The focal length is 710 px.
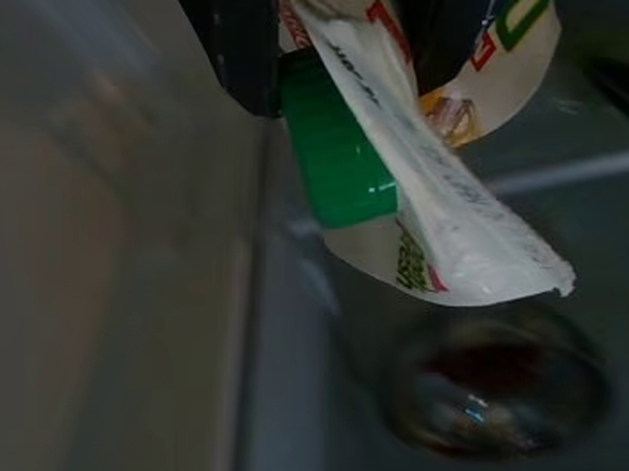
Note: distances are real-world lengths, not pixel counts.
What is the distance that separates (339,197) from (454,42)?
0.95 inches

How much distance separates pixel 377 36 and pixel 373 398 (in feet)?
1.54

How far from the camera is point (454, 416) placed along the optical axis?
0.51 metres

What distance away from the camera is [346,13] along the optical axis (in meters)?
0.08

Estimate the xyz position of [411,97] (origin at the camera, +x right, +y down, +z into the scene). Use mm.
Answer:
(12, -17, 85)

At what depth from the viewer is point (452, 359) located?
49.7 cm

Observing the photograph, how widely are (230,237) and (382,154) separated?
0.26 metres

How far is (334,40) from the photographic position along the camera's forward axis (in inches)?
3.22

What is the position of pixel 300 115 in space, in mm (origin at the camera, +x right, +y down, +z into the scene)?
(-2, -16, 92)

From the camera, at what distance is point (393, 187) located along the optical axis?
91 millimetres

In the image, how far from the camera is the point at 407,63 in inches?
3.38

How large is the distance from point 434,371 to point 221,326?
23.6 cm

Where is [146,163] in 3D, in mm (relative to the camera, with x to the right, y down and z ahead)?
(-83, -35, 345)

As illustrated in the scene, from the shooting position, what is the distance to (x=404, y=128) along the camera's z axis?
8.6 cm

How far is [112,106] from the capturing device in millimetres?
338

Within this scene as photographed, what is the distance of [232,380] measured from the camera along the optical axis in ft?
0.95
